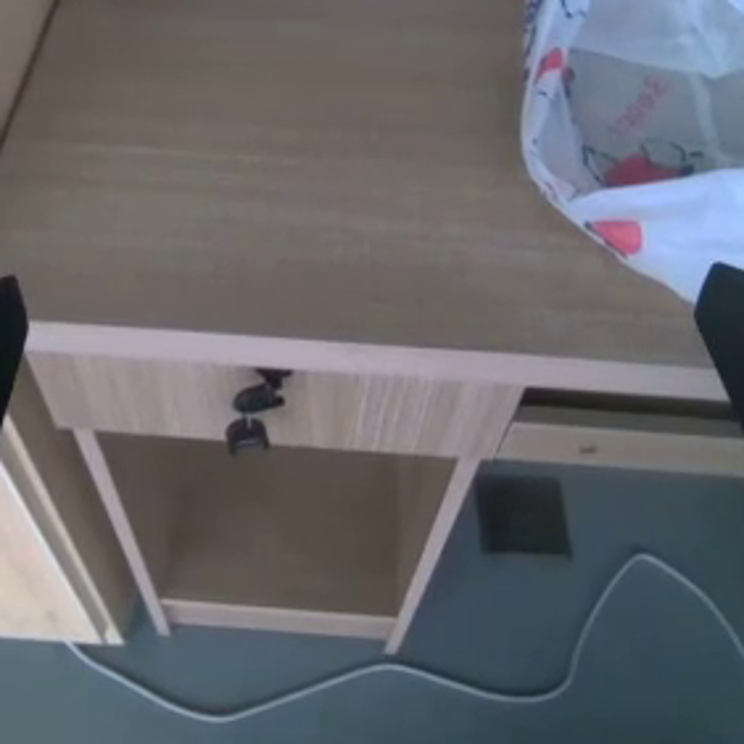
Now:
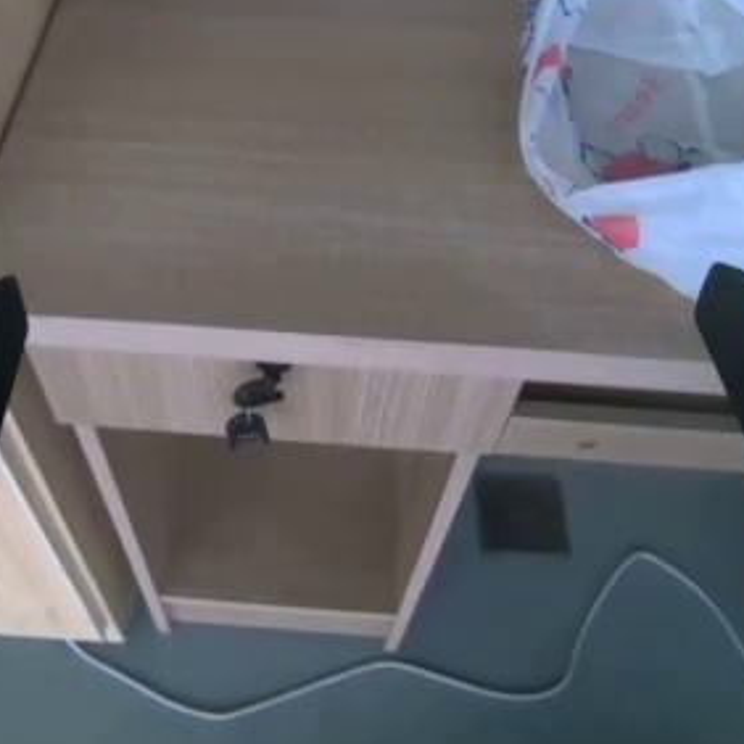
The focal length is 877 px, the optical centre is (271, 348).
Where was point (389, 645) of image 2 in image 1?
[389, 647]
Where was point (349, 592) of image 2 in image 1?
[350, 595]
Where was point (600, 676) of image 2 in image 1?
[601, 679]
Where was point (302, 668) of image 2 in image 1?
[302, 671]
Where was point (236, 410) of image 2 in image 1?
[236, 415]
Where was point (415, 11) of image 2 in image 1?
[416, 13]
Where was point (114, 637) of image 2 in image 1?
[114, 639]
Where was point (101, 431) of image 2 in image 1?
[100, 435]
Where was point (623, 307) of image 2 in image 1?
[626, 312]
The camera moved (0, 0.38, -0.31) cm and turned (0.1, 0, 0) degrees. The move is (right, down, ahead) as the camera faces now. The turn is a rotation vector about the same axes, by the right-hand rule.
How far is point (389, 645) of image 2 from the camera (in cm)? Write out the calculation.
Same point in image 1: (389, 647)
Lens distortion: small
Without the rotation = (389, 647) rotated by (-0.1, 0, 0) degrees = (389, 649)
Parallax in y = 649 - 645 = 4 px, too small to triangulate
Estimated depth ≈ 103.4 cm
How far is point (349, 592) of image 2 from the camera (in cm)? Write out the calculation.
Same point in image 1: (350, 595)
Lens distortion: small
Without the rotation = (350, 595) rotated by (-0.1, 0, 0) degrees = (350, 597)
Parallax in y = 597 - 592 = 5 px, too small to triangulate
Estimated depth ≈ 96.5 cm
